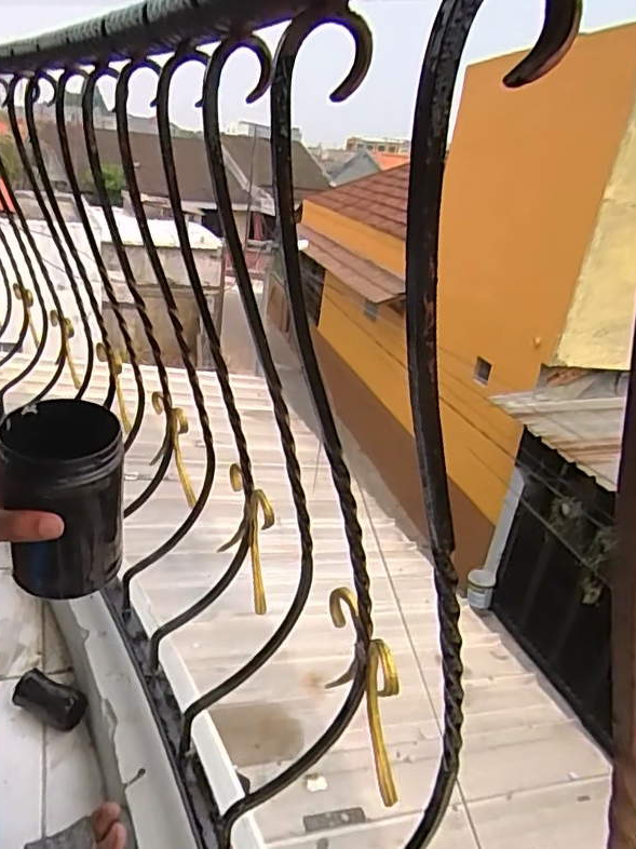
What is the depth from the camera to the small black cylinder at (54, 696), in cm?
95.8
